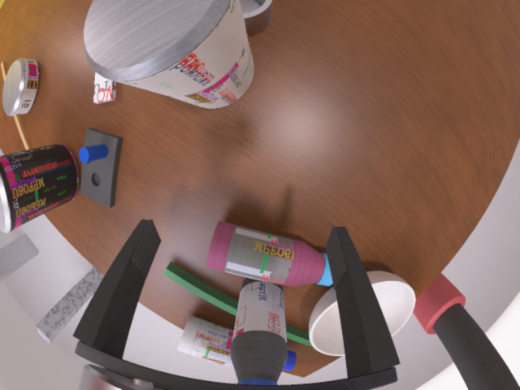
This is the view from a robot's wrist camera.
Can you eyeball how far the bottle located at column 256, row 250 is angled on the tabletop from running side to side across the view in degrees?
15°
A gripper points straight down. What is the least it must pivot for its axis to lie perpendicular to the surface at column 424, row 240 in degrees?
0°
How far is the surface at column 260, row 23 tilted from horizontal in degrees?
88°
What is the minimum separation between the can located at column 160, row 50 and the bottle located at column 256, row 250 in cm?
9 centimetres
